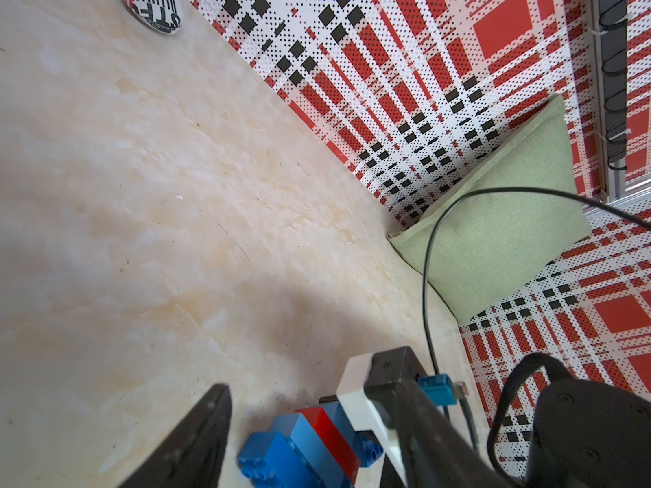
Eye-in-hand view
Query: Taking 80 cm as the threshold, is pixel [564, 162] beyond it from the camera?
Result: Nope
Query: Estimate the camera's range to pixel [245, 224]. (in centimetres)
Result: 29.8 cm
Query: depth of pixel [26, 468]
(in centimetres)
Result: 12.2 cm
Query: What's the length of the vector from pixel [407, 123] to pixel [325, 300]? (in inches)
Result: 16.6 in
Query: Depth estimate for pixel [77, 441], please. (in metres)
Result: 0.138 m
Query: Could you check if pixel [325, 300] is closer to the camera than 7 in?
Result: Nope
